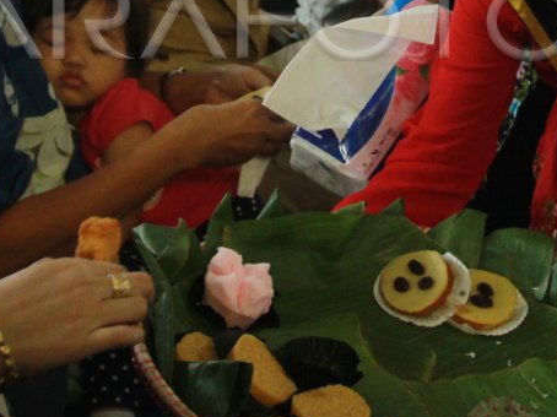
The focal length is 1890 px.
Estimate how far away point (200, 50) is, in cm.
279.1
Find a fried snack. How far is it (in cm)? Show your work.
Location: (331, 410)
Edge pixels: (291, 402), (369, 415)
Size in the image = sqrt((369 - 291)^2 + (415 - 402)^2) = 79 px
Real size: about 6.8 cm
Depth = focal length * real size / size in the image = 1890 * 6.8 / 79 = 162.7 cm
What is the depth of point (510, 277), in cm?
183.9
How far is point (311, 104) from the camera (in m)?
1.909
